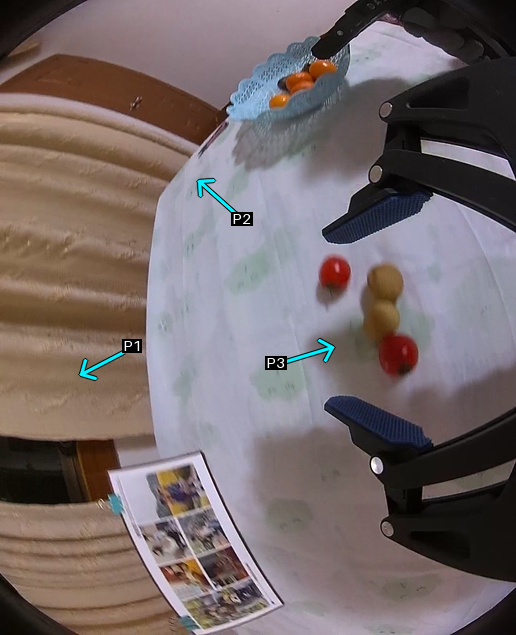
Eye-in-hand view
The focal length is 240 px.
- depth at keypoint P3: 7.7 inches
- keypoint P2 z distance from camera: 15.9 inches
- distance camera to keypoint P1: 17.9 inches
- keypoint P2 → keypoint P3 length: 15.7 inches
